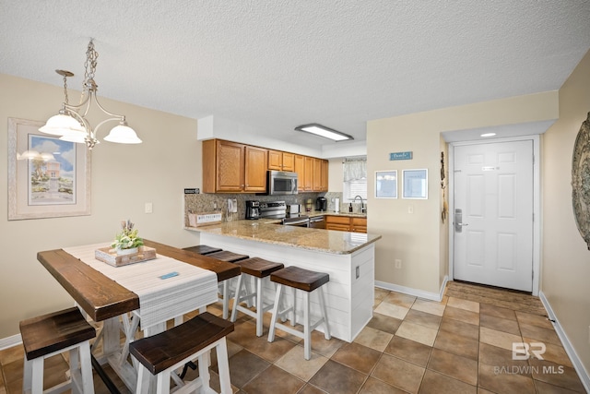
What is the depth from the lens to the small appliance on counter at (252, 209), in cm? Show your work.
Edge pixels: (252, 200), (252, 219)
Real size across the line of sight ≈ 33.4 cm
Size in pixels = 219 - 200 = 19 px
Focal length ≈ 260 px
Depth = focal length · real size / size in pixels = 260 · 33.4 / 19 = 457.1 cm
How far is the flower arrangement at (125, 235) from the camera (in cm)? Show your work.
Edge pixels: (111, 243), (142, 243)
Real size across the line of sight ≈ 23.3 cm
Size in pixels = 142 - 111 = 31 px
Depth = focal length · real size / size in pixels = 260 · 23.3 / 31 = 195.4 cm
